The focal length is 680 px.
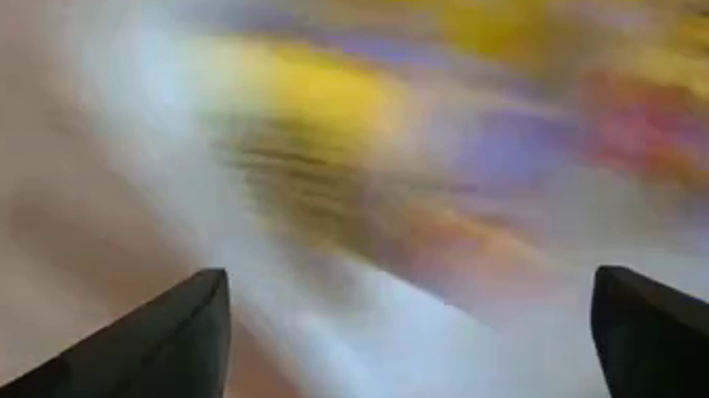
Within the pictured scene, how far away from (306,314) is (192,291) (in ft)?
0.559

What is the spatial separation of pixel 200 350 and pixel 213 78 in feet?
0.534

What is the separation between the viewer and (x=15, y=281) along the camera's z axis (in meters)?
0.299

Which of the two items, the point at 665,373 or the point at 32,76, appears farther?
the point at 32,76

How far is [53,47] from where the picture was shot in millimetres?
253

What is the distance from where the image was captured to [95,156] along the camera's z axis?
0.264 m

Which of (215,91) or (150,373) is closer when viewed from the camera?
(150,373)

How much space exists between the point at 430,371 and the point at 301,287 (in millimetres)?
57

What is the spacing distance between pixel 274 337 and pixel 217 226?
1.97 inches

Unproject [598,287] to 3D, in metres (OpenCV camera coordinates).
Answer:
(0.037, 0.014, 0.105)

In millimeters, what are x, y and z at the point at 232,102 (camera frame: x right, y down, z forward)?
(-43, -34, 240)

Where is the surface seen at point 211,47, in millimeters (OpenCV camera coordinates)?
(-49, -52, 234)

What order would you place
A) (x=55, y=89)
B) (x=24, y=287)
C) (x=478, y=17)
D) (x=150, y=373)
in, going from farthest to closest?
1. (x=24, y=287)
2. (x=55, y=89)
3. (x=478, y=17)
4. (x=150, y=373)

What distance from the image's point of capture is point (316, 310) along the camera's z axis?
0.261 m

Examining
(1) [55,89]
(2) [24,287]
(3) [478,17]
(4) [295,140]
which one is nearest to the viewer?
(3) [478,17]

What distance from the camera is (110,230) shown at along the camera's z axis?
27.5 centimetres

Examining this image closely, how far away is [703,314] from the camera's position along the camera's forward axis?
8.6 centimetres

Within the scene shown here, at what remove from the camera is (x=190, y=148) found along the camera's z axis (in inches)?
9.90

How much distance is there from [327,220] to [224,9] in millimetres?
81

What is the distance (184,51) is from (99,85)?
1.54 inches

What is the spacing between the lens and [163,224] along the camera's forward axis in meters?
0.267

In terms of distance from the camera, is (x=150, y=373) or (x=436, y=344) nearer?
(x=150, y=373)

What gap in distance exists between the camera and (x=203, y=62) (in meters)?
0.237
